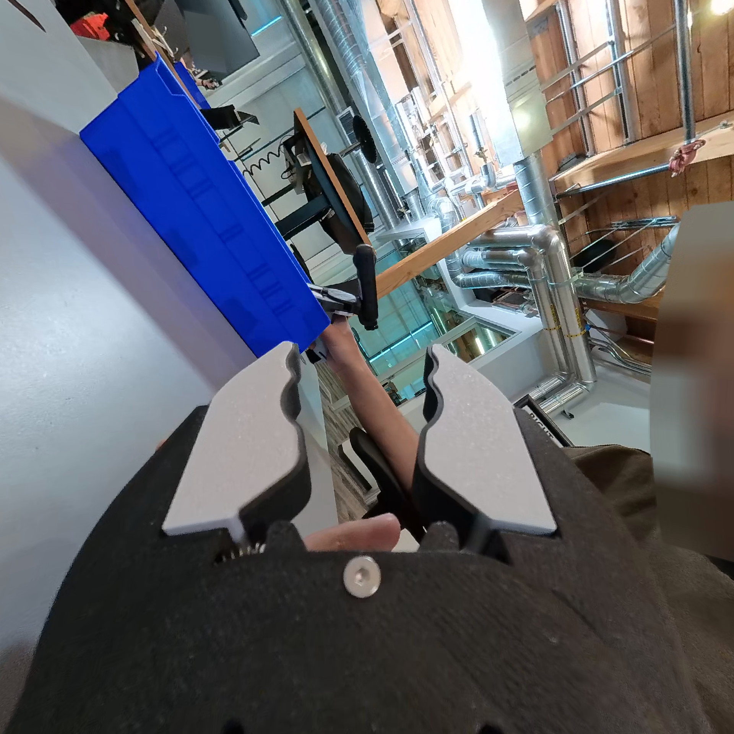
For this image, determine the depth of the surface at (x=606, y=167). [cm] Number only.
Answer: 229.5
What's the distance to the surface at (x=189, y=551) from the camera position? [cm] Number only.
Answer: 5.7
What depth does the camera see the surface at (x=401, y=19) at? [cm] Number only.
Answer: 385.4
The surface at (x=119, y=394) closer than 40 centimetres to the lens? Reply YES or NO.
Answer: YES
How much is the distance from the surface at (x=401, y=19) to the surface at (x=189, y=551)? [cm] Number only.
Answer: 581.7
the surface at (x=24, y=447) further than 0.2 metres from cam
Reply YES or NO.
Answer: NO
